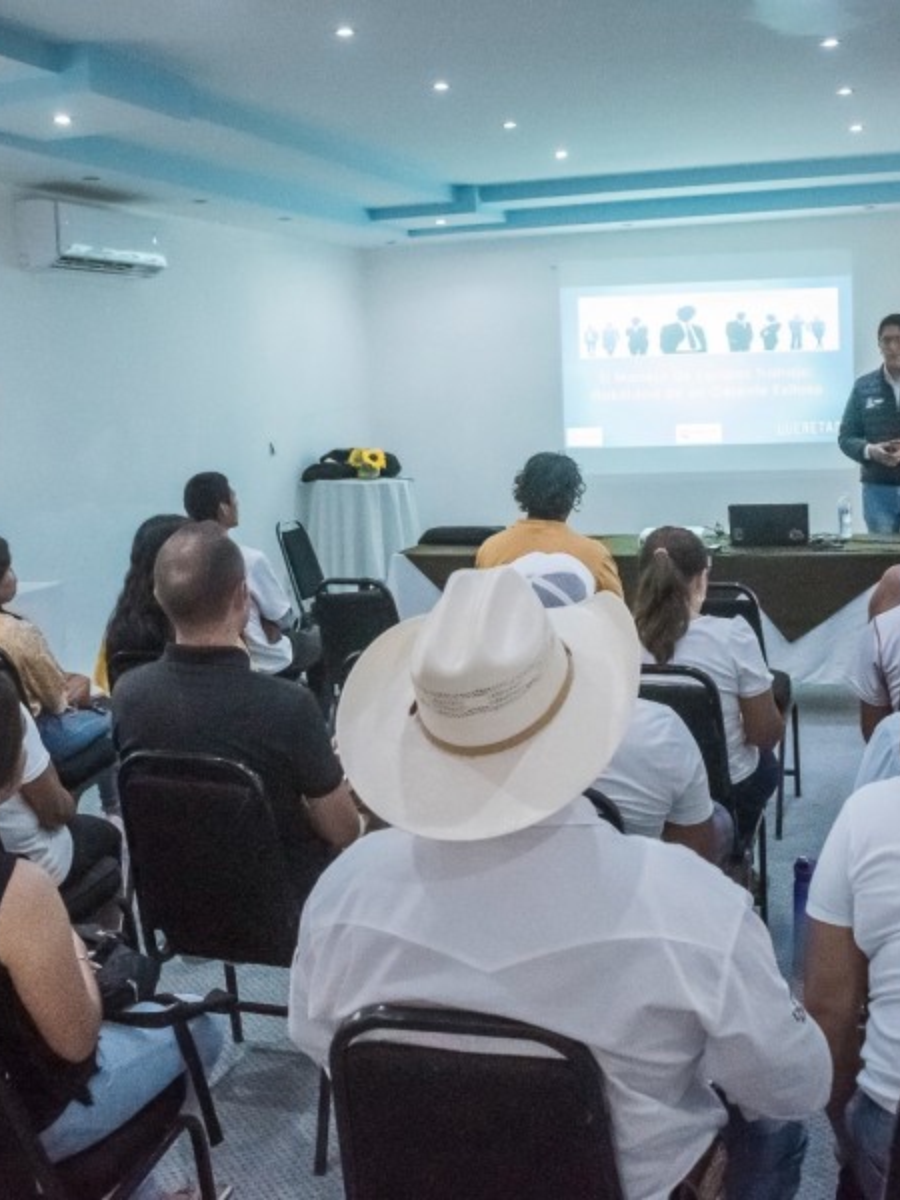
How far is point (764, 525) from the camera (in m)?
6.160
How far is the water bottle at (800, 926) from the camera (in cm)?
234.0
